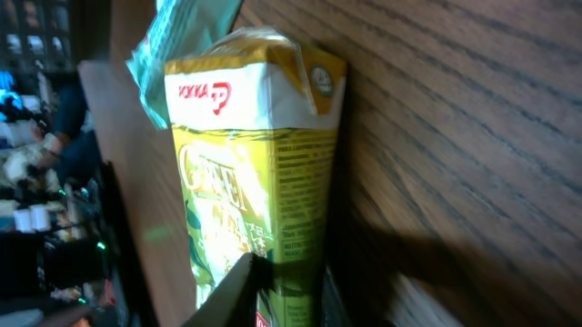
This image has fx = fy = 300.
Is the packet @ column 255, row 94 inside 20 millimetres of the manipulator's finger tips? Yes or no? No
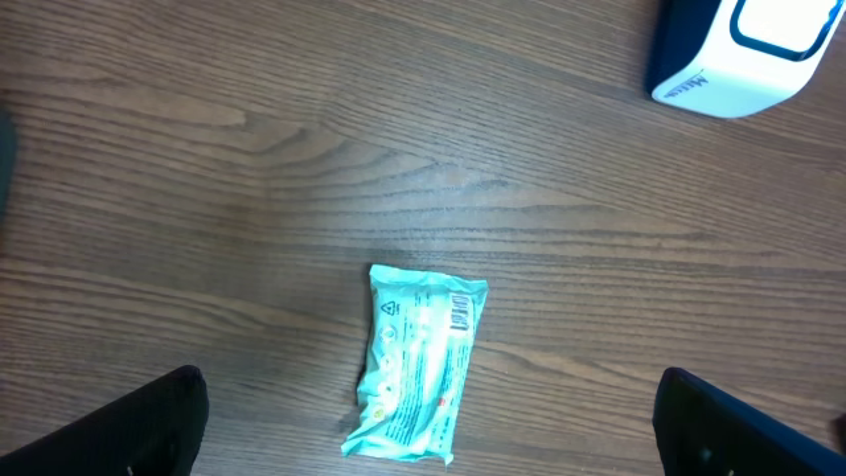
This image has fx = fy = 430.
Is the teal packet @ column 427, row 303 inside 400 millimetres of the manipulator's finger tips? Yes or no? Yes
